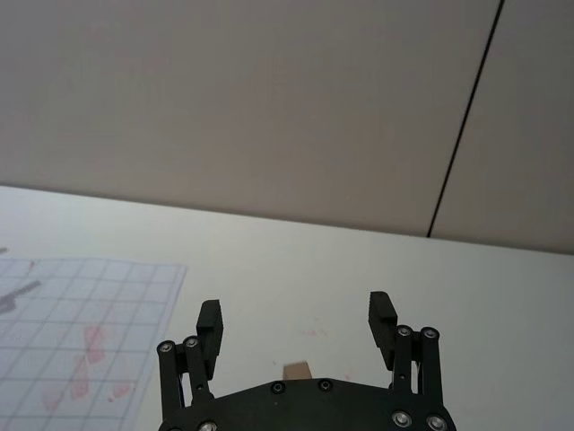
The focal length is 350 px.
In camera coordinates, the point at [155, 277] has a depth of 38.6 cm.
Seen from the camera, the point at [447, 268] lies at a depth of 42.6 cm.
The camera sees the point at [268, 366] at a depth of 30.3 cm.
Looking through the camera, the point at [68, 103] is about 43.6 cm away.
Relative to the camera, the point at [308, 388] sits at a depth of 11.0 cm.
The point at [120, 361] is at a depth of 29.9 cm.
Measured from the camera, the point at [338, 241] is 45.5 cm away.
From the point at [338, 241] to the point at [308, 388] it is 35.1 cm.
